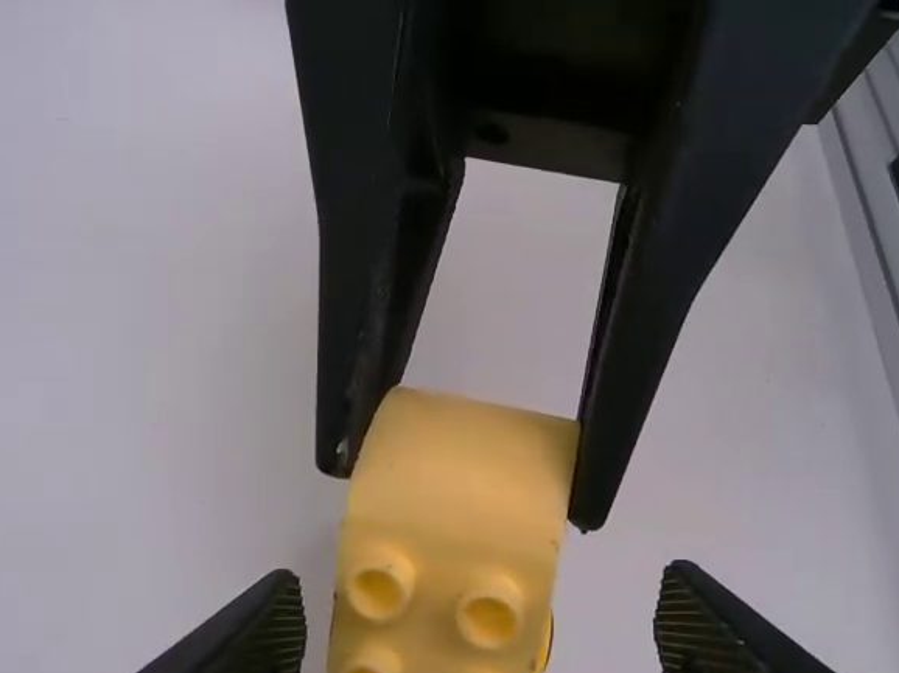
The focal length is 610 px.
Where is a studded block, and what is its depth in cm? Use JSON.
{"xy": [451, 538], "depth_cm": 8.2}
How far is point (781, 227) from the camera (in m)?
0.41
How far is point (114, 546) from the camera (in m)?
0.19
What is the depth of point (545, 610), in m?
0.08
